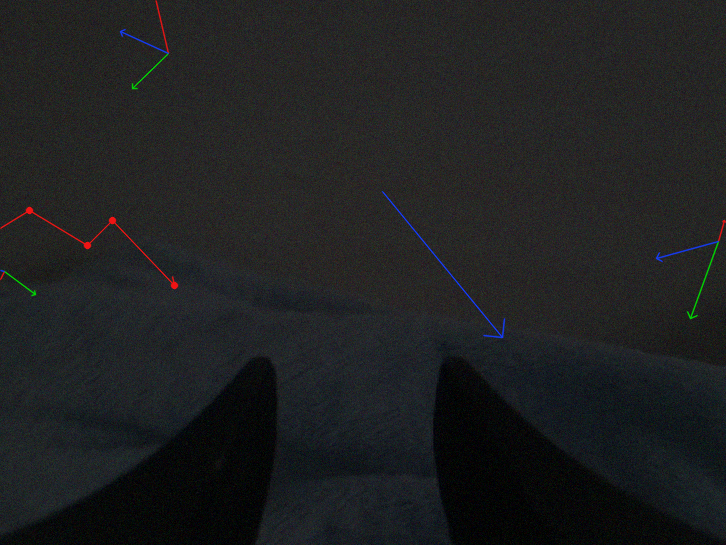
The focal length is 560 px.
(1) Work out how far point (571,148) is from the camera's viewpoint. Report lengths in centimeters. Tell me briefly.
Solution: The range from the camera to point (571,148) is 36.1 centimeters.
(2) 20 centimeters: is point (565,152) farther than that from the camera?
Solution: Yep.
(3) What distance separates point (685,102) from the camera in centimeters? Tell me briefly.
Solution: The z-distance from the camera to point (685,102) is 37.9 centimeters.
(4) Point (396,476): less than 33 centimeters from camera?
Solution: Yep.
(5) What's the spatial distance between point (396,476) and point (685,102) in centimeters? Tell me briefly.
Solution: Measured point to point, point (396,476) and point (685,102) are 31.5 centimeters apart.
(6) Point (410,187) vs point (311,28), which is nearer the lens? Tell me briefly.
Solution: Between point (410,187) and point (311,28), the one closer to the camera is point (410,187).
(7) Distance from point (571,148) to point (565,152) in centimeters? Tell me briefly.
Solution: The straight-line distance between point (565,152) and point (571,148) is 0.6 centimeters.
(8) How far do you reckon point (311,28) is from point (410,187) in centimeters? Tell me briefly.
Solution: The direct distance between point (311,28) and point (410,187) works out to 16.6 centimeters.
